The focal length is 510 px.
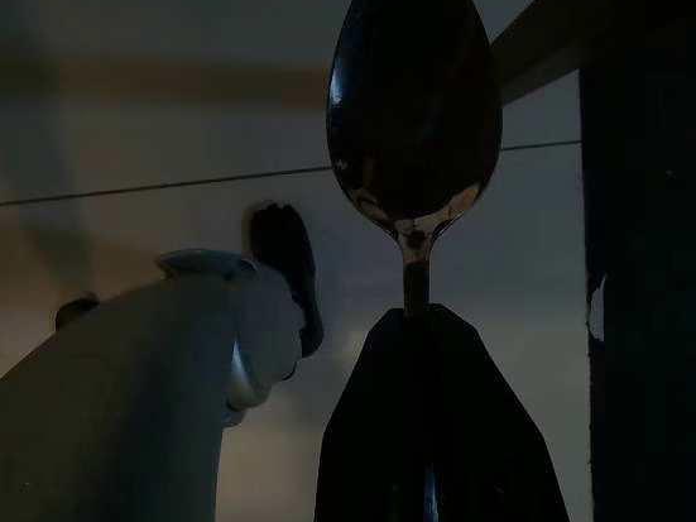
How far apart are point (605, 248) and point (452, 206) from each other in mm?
593

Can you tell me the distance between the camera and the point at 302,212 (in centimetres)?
62.4

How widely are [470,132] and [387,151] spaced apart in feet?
0.06

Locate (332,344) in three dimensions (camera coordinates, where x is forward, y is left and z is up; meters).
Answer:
(0.645, 0.018, -0.105)

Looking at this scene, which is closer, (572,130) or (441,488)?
(441,488)

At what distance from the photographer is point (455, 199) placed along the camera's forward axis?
105 millimetres

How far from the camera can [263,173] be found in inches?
24.39

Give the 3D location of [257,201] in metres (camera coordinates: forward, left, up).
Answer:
(0.625, 0.108, 0.071)

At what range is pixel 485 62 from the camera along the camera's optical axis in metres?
0.10

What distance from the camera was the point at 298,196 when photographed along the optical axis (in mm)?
621

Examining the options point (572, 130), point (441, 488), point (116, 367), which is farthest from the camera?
point (572, 130)

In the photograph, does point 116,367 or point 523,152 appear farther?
point 523,152

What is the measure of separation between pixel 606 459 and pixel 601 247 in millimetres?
279

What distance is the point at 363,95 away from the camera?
0.10m

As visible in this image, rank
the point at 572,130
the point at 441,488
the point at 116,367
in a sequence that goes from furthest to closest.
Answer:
the point at 572,130
the point at 116,367
the point at 441,488

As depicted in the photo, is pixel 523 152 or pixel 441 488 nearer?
pixel 441 488

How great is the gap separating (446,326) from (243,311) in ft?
0.63

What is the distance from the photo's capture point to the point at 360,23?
0.10 meters

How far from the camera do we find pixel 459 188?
0.10 meters

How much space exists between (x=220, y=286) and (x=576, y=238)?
0.50m

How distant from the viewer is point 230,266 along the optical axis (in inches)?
11.76

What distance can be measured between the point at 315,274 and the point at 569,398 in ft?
1.18

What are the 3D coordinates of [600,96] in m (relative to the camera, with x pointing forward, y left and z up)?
(0.594, -0.297, 0.193)
